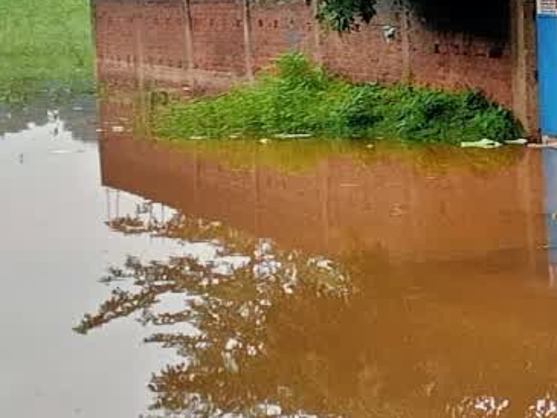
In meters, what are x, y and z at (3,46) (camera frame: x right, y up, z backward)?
(-6.02, 3.59, -44.79)

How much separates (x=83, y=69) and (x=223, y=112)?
14630mm

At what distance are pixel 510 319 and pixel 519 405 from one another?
7.23 feet

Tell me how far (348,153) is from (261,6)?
7529 mm

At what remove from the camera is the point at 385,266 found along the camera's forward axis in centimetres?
1389

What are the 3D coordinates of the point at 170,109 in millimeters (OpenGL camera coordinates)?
(-1511, 1406, -28323)

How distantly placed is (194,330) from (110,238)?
4.43 metres

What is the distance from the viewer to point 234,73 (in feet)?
100

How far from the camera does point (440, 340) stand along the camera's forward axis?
1109cm

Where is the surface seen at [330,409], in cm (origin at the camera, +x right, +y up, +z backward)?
(25, -96, -965)

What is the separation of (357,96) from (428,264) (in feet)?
35.4

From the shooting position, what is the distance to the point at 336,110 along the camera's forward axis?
80.8 ft

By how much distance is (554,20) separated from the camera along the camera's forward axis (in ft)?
67.9

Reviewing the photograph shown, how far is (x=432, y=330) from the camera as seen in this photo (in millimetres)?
11413

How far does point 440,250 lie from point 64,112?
17.5 m

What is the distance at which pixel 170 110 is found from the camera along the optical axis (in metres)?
28.1

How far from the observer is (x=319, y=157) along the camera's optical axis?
21.8m

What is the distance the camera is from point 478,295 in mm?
12500
